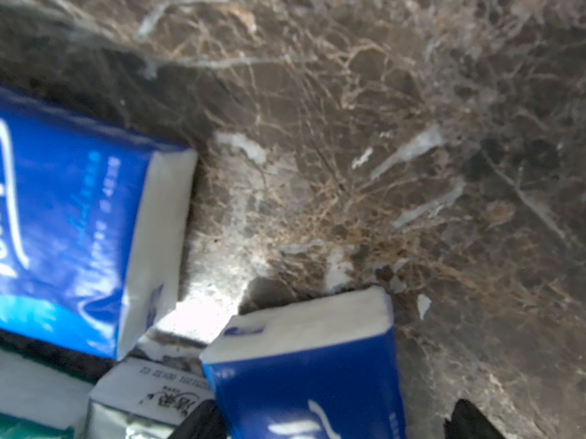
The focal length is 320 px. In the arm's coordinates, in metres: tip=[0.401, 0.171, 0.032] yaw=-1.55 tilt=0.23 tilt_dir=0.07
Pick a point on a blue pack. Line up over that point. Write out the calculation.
Blue pack: at (314, 381)
Going straight down, the gripper lands at: (332, 410)
Error right in the picture ≈ -0.005 m
Error up in the picture ≈ 0.018 m
Picture right, in the arm's axes = (cos(yaw), sin(yaw)) = (cos(-1.55), sin(-1.55)) = (0.021, -1.000)
Picture up, in the arm's axes = (-sin(yaw), cos(yaw)) = (1.000, 0.021)
Move = error right * picture right + error up * picture up = -0.005 * (0.021, -1.000) + 0.018 * (1.000, 0.021) = (0.018, 0.005) m
Target = tip + move = (0.401, 0.171) + (0.018, 0.005) = (0.419, 0.176) m
Distance to move = sqrt(0.018^2 + 0.005^2) = 0.019 m
Lined up before the move (within 0.02 m)? 0.019 < 0.02, so yes
